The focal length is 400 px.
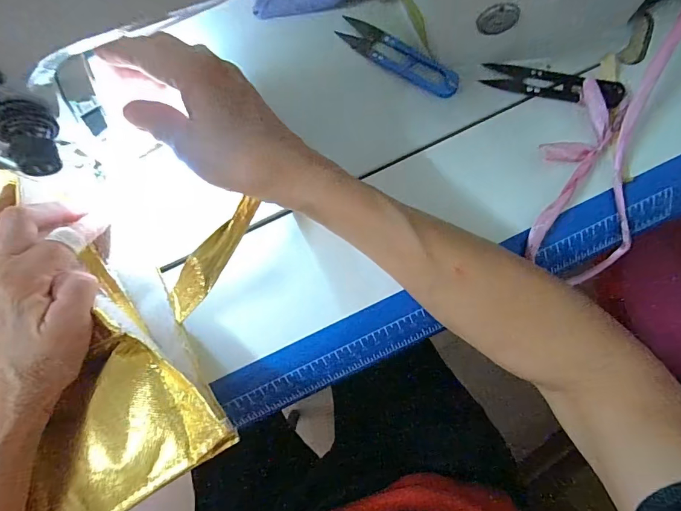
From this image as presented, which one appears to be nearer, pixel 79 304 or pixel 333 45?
pixel 79 304

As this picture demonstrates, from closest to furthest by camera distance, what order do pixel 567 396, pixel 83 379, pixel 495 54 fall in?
pixel 567 396
pixel 83 379
pixel 495 54

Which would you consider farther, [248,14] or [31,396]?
[248,14]

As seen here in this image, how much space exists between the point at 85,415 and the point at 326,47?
309 mm

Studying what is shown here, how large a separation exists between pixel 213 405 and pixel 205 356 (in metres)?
0.035

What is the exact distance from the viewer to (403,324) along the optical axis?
28.6 cm

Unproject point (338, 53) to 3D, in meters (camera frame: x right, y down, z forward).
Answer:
(-0.001, -0.154, 0.318)

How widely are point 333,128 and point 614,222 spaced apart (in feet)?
0.712

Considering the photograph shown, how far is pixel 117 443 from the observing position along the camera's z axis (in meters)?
0.262

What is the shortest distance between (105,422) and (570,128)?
0.371 m

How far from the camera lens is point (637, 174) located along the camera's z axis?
27.7cm

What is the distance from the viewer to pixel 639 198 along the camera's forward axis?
0.276 meters

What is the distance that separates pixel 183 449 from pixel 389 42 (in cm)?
32.1

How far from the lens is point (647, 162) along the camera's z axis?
0.279 m

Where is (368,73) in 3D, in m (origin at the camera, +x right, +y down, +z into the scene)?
(0.023, -0.138, 0.313)

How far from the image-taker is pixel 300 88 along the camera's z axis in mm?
315

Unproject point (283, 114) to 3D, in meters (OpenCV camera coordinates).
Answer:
(-0.041, -0.104, 0.310)

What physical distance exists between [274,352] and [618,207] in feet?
0.875

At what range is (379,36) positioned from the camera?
31.3 centimetres

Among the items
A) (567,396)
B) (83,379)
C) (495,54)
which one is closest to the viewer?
(567,396)

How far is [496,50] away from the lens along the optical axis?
299mm

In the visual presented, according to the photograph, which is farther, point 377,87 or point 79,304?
point 377,87

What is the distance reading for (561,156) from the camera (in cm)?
27.6
